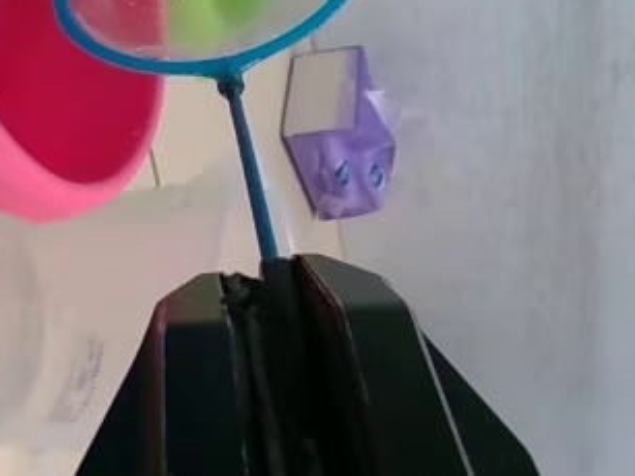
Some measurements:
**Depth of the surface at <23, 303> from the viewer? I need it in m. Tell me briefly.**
0.301 m or so.

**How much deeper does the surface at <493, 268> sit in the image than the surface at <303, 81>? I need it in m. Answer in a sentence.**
My estimate is 0.144 m.

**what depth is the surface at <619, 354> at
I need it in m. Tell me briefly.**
0.859 m, roughly.

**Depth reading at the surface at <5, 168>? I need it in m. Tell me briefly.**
0.174 m.

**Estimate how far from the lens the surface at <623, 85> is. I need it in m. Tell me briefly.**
Roughly 0.751 m from the viewpoint.

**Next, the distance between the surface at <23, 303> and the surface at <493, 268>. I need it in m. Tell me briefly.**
Around 0.636 m, point to point.

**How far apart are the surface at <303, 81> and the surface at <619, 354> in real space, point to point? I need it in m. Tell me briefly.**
Somewhere around 0.429 m.

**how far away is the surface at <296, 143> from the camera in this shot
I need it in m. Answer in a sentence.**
It's 0.704 m away.

